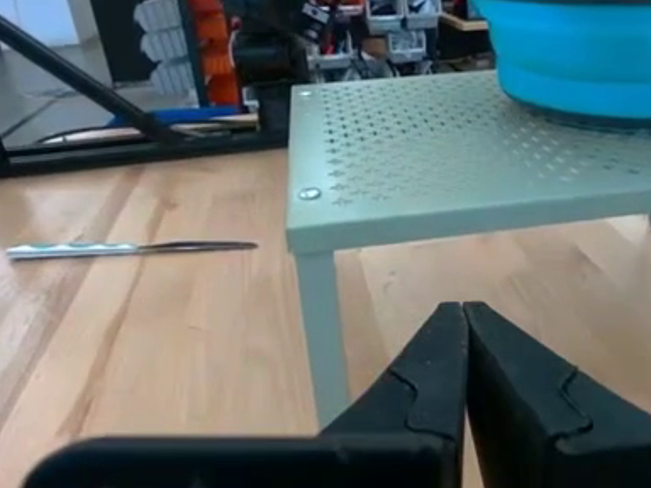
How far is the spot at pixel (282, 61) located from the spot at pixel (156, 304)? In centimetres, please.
Approx. 37.4 centimetres.
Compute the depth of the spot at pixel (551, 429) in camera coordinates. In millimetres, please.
Approx. 57 millimetres.
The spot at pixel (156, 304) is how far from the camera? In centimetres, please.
Approx. 45.6 centimetres.
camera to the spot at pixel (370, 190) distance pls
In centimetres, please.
Approx. 23.2 centimetres.
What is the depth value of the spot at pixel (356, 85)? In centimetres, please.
Approx. 39.7 centimetres.
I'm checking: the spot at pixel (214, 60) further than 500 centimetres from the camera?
No.
